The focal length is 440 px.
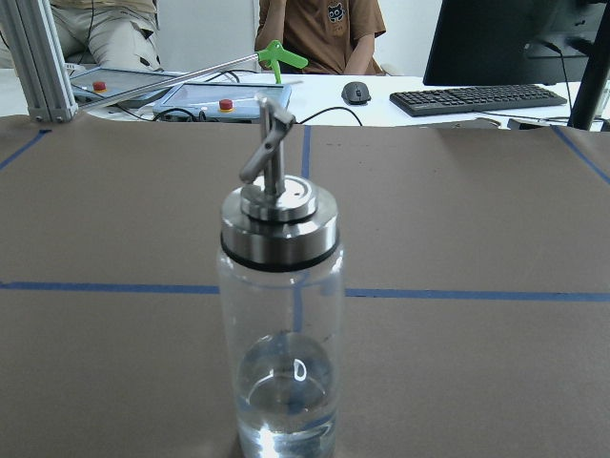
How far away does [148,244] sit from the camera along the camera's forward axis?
44.2 cm

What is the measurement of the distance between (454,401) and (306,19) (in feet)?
5.739

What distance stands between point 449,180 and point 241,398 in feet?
1.414

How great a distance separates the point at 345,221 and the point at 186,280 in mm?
183

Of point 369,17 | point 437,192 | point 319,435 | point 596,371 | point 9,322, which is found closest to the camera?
point 319,435

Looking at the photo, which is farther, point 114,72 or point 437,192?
point 114,72

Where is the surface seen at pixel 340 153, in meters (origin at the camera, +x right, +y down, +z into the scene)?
(0.050, -0.107, 0.633)

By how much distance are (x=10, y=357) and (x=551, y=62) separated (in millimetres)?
922

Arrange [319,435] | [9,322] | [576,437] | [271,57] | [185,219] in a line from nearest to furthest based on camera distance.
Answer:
[319,435]
[576,437]
[9,322]
[185,219]
[271,57]

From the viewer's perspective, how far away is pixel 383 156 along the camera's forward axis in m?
0.630

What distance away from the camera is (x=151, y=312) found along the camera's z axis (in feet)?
1.195

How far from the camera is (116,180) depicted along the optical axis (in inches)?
21.66

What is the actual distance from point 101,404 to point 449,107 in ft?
3.291

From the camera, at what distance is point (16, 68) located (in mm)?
641

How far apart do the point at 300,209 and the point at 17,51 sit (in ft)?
2.158

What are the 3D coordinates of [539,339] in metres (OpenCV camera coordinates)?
(0.185, 0.089, 0.349)

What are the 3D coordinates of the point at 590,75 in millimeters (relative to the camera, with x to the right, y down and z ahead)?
(491, -262, 758)

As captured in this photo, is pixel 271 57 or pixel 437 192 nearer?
pixel 437 192

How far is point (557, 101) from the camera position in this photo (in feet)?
3.772

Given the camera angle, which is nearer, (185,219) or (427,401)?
(427,401)

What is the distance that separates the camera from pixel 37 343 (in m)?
0.334

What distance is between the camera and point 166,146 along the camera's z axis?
638mm

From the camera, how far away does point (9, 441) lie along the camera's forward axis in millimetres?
270
